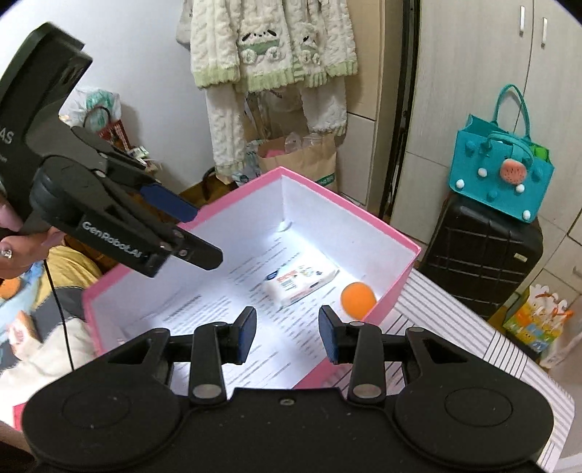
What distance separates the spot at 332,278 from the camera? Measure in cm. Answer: 33.4
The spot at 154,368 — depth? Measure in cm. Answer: 6.8
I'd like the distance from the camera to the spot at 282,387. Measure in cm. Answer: 25.4
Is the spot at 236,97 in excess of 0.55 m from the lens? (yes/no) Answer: Yes.
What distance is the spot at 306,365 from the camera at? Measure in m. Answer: 0.270
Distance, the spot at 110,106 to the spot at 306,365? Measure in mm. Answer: 1147
